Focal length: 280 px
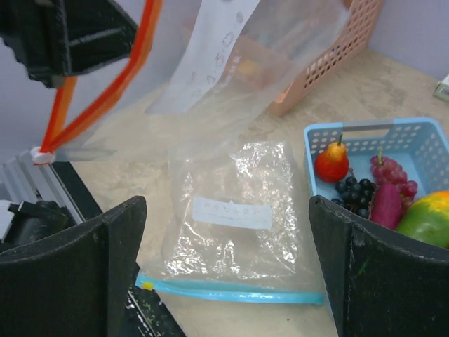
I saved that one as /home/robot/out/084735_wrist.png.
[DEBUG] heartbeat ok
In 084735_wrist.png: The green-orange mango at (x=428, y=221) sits 0.34 m from the camera.
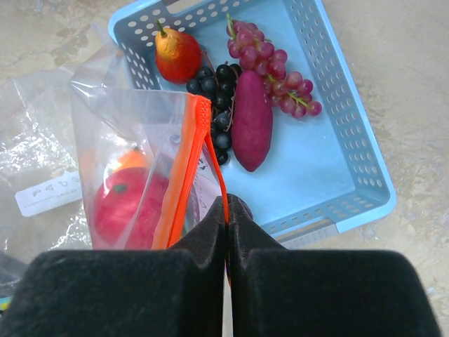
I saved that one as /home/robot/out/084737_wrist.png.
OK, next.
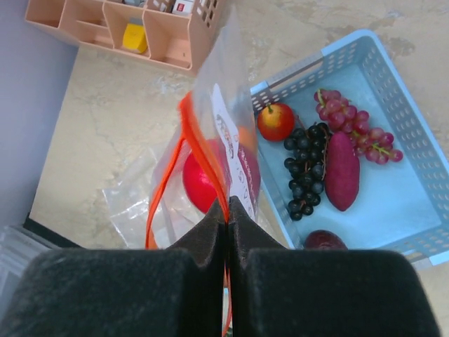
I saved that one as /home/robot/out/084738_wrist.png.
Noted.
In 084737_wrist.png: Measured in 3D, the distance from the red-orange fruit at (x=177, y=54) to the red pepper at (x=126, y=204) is 0.17 m.
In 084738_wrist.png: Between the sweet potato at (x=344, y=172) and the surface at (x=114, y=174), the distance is 0.42 m.
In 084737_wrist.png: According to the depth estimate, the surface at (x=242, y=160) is 0.33 m from the camera.
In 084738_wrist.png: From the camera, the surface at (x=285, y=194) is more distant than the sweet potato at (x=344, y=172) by 0.07 m.
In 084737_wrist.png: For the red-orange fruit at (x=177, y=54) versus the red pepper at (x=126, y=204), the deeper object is the red-orange fruit.
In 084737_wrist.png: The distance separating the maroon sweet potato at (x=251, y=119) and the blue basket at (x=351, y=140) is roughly 0.12 m.
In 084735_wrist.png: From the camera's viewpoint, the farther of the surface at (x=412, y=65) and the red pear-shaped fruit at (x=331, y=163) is the surface at (x=412, y=65).
